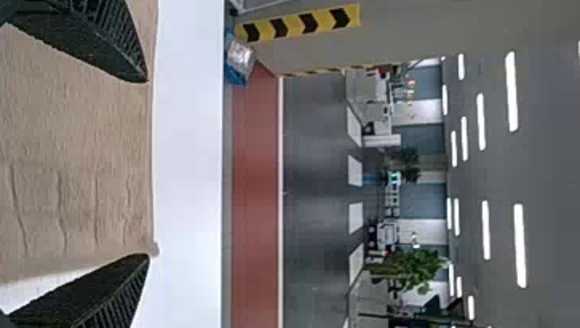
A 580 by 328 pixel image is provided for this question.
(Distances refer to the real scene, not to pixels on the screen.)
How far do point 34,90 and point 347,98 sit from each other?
6.690m

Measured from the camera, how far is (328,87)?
17.012ft

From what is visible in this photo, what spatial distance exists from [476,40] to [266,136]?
5.348ft

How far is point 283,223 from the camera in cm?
323.1

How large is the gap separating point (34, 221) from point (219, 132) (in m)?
0.245

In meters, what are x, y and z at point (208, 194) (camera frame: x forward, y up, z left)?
(0.404, -0.036, 0.096)

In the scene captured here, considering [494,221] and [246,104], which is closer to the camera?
[246,104]

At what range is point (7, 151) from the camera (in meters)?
0.195

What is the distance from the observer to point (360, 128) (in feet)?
27.747

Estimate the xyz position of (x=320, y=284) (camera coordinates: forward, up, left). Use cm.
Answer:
(435.4, -150.8, -37.7)

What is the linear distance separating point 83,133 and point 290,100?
3.325 m

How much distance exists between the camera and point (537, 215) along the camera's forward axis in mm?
4643

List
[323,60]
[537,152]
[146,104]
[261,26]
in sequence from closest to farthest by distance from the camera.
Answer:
[146,104] → [261,26] → [323,60] → [537,152]

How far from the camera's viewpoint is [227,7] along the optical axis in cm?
213.6

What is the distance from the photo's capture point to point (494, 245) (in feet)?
22.014

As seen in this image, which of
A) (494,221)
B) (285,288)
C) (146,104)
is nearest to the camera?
(146,104)

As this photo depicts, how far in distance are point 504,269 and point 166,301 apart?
23.581 ft

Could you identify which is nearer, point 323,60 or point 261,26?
point 261,26

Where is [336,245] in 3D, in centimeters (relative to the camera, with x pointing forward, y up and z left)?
(529.5, -124.4, -70.1)

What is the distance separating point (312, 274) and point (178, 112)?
156.04 inches

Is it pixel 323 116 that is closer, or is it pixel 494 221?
pixel 323 116

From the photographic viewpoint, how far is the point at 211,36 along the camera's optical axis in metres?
0.420

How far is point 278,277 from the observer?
119.45 inches
